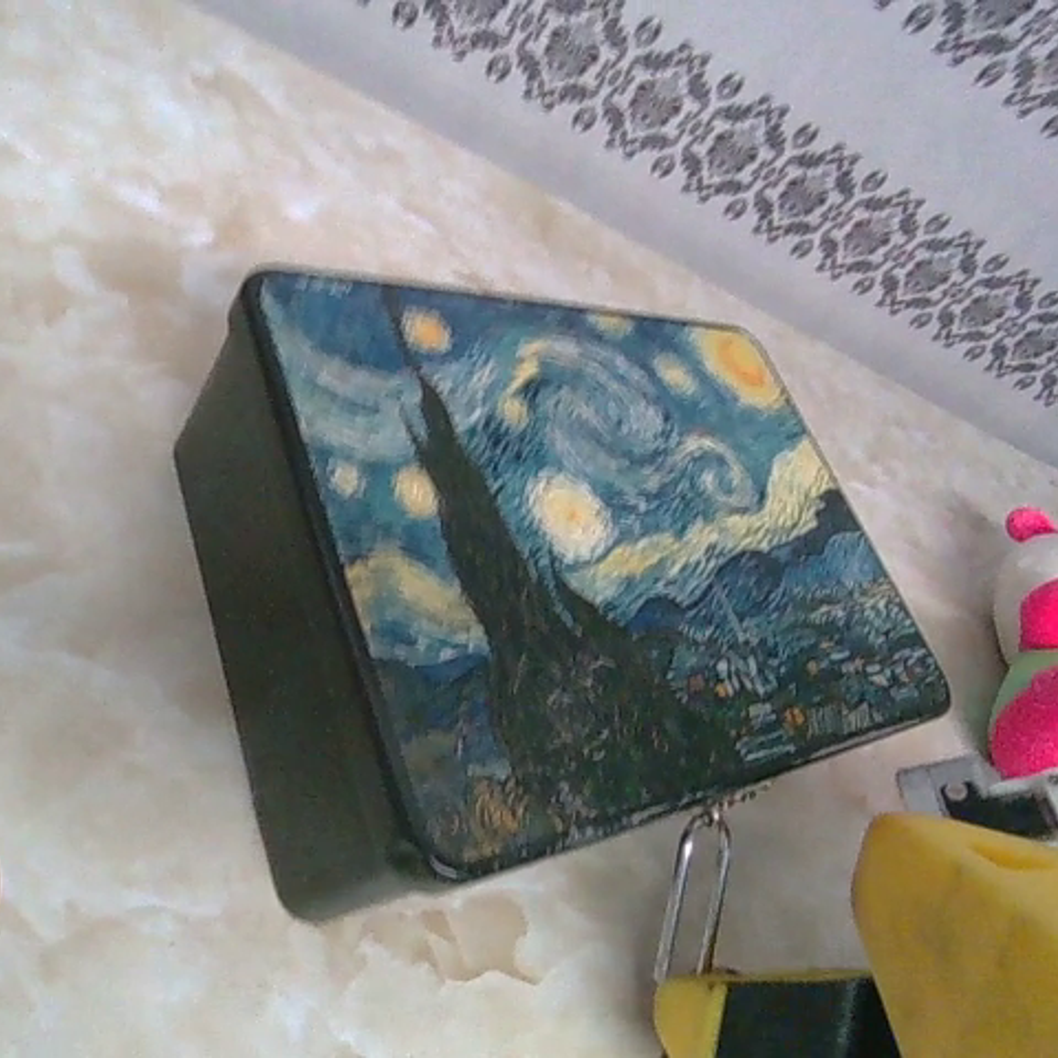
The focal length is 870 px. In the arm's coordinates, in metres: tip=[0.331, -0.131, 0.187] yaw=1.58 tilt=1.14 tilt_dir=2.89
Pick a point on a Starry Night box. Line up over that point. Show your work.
Starry Night box: at (547, 583)
Spot straight below the gripper: (82, 1011)
Gap right in the picture: about 0.087 m
Gap up in the picture: about 0.106 m
Picture right, in the arm's axes = (cos(yaw), sin(yaw)) = (cos(1.58), sin(1.58)) = (-0.009, 1.000)
Picture up, in the arm's axes = (-sin(yaw), cos(yaw)) = (-1.000, -0.009)
Move = gap right * picture right + gap up * picture up = 0.087 * (-0.009, 1.000) + 0.106 * (-1.000, -0.009) = (-0.107, 0.086) m
Goal = tip + move = (0.331, -0.131) + (-0.107, 0.086) = (0.224, -0.045) m
Length of the move = sqrt((-0.107)^2 + 0.086^2) = 0.137 m
Lined up already (within 0.02 m)? 0.137 >= 0.02, so no
